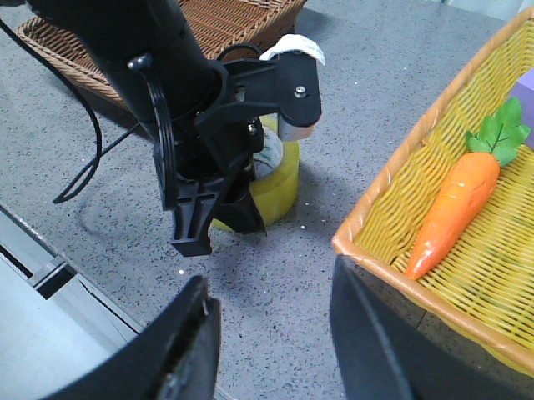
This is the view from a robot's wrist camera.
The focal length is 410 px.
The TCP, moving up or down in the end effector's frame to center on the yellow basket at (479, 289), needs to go 11.3 cm down.
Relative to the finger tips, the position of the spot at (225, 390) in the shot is lower.
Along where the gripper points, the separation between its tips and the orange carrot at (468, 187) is 22.4 cm.
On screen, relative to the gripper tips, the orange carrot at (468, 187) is higher.
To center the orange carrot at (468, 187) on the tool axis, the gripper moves 16.4 cm right and 4.6 cm down.
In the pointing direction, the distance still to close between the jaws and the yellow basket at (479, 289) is 17.5 cm.
